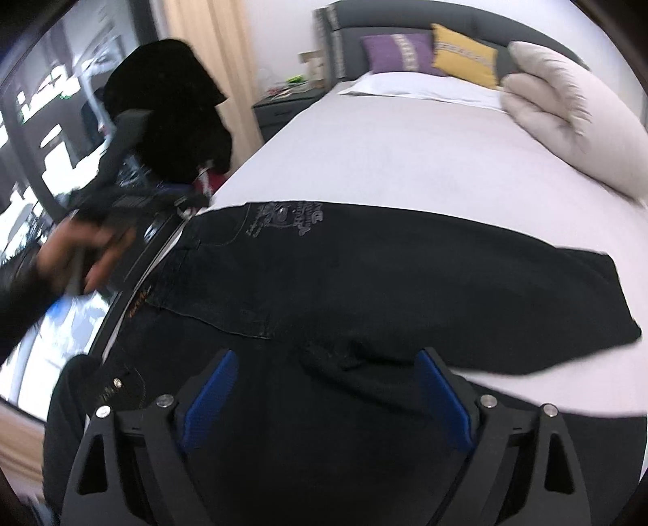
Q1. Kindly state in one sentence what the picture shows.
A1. The picture shows a gripper's view of black trousers laid out on a pale bed in a bedroom, with a hand holding a dark device at the left.

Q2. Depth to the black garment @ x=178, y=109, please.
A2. About 87.2 centimetres.

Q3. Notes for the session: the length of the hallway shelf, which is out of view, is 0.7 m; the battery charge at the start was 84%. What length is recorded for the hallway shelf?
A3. 0.7 m

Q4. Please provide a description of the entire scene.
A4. A bedroom contains a bed with a dark grey headboard, pale bedding, two decorative cushions and a folded beige duvet, with a dark nightstand beside it. Black trousers are spread across the near part of the bed, and two dark gripper fingers with blue pads extend from the bottom edge. At the left, a hand holds a dark device in front of a bright, reflective surface.

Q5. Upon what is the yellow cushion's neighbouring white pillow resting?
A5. On the bed.

